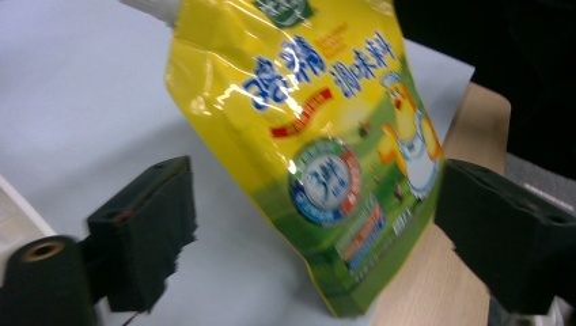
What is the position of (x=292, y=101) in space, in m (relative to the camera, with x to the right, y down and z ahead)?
(0.002, -0.029, 0.138)

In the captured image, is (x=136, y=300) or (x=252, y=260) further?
(x=252, y=260)

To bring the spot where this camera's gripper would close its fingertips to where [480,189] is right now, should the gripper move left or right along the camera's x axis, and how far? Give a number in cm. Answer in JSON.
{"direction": "right", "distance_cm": 4.1}

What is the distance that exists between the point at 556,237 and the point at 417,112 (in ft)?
0.436

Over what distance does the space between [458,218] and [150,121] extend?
9.33 inches

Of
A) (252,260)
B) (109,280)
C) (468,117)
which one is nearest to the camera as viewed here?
(109,280)

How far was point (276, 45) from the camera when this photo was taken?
0.138 meters

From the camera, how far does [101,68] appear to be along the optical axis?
0.285m

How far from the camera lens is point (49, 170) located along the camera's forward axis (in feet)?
0.647

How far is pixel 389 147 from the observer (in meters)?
0.166

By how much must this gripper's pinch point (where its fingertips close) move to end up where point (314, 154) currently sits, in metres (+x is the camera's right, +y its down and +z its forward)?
(0.003, -0.012, 0.027)

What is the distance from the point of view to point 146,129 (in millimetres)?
240

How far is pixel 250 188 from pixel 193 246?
0.072 m

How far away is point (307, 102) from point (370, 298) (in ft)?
0.369

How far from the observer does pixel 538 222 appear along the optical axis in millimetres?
63

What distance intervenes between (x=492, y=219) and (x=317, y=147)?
80mm

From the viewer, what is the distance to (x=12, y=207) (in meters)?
0.126

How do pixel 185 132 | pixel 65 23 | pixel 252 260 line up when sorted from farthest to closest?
pixel 65 23, pixel 185 132, pixel 252 260

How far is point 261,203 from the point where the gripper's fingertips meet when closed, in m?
0.035

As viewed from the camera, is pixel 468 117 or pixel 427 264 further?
pixel 468 117

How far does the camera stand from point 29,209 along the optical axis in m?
0.125

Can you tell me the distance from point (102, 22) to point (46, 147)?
0.213m

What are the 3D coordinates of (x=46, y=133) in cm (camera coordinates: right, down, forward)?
(-18.0, -2.2, 21.8)

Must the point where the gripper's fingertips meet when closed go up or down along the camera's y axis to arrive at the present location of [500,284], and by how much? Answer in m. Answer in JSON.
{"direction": "down", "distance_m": 0.023}

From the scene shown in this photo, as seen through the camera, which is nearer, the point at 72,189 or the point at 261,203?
the point at 261,203

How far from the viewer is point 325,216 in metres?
0.143

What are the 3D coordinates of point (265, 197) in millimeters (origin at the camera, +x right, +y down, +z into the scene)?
(-10, 16, 136)
